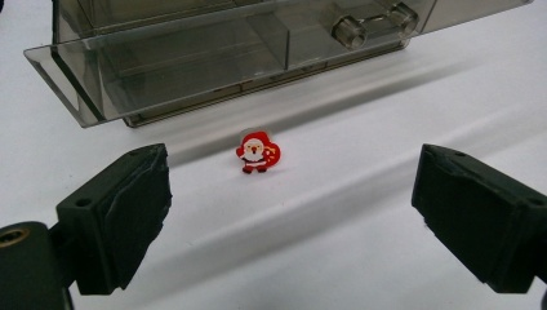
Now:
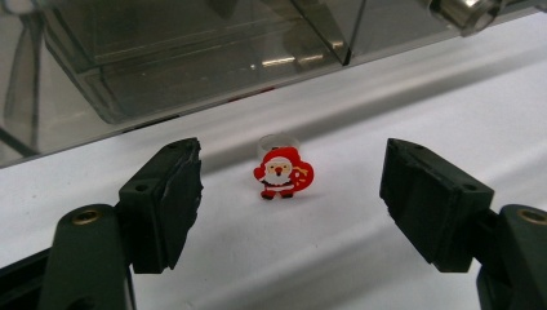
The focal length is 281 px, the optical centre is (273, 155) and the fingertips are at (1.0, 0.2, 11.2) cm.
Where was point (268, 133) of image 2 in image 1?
[249, 127]
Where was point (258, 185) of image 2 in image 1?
[240, 162]
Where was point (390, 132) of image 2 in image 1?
[342, 125]
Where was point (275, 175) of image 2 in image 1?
[251, 153]
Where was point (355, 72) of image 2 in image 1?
[318, 83]
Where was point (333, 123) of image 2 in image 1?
[299, 119]
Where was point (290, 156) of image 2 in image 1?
[262, 138]
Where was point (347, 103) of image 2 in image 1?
[311, 105]
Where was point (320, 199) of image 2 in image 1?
[287, 172]
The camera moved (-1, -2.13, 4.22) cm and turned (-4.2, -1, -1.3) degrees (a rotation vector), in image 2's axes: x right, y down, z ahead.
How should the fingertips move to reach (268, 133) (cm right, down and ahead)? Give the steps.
Same point in image 1: (249, 127)
Lens distortion: small
Without the rotation = (249, 127) rotated by (4.2, 1, 1.3) degrees = (255, 106)
Disparity in y = 106 - 133 = -27 px
Pixels from centre = 106 - 155 = -49 px
Depth = (focal length × move down - pixels from centre × move ahead) / disparity = (281 × (-2.13) - (-49) × 4.22) / (-27) = (-598.53 - (-206.78)) / (-27) = -391.75 / (-27) = 14.5 cm
Right of the camera = (x - centre x) × depth / focal length = (268 - 273) × 14.5 / 281 = -0.3 cm
Down from the camera = (y - centre y) × depth / focal length = (133 - 155) × 14.5 / 281 = -1.1 cm
Offset = (right, down, depth) - fingertips = (-0.3, -1.1, 14.5) - (1.0, 0.2, 11.2) = (-1.3, -1.3, 3.3) cm
If I closed now, would that point be between the fingertips? no
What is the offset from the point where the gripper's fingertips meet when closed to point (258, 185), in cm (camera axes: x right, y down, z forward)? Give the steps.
Same point in image 1: (240, 162)
Lens distortion: small
Without the rotation = (240, 162) rotated by (4.2, 1, 1.3) degrees = (245, 141)
Disparity in y = 141 - 185 = -44 px
Pixels from centre = 141 - 155 = -14 px
Depth = (focal length × move down - pixels from centre × move ahead) / disparity = (281 × (-2.13) - (-14) × 4.22) / (-44) = (-598.53 - (-59.08)) / (-44) = -539.45 / (-44) = 12.3 cm
Right of the camera = (x - centre x) × depth / focal length = (258 - 273) × 12.3 / 281 = -0.7 cm
Down from the camera = (y - centre y) × depth / focal length = (185 - 155) × 12.3 / 281 = 1.3 cm
Offset = (right, down, depth) - fingertips = (-0.7, 1.3, 12.3) - (1.0, 0.2, 11.2) = (-1.7, 1.1, 1.1) cm
If I closed now, would that point be between the fingertips? maybe
